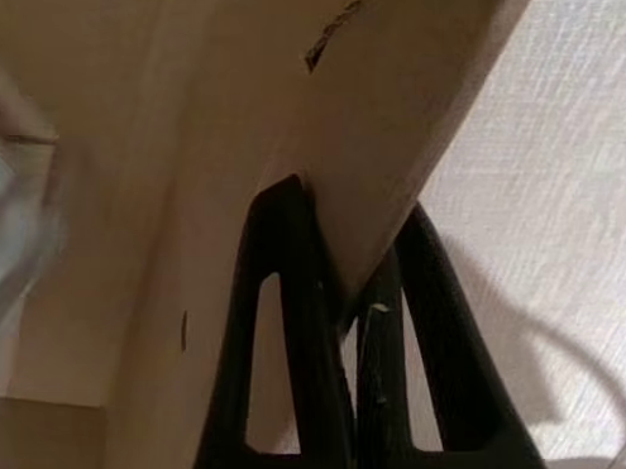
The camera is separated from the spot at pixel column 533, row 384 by three hundred sixty-two millimetres.
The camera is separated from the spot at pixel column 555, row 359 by three hundred fifty-three millimetres.
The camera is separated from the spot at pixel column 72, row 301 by two hundred sixty-four millimetres.
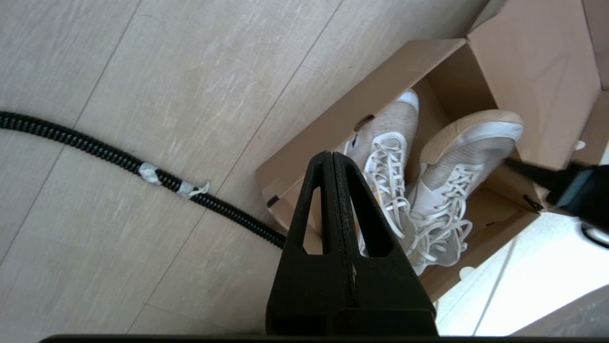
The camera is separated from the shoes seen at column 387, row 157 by four hundred fifty-nine millimetres.
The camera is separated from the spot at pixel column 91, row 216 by four hundred forty-eight millimetres.
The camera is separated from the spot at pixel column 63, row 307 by four hundred eighty-six millimetres.
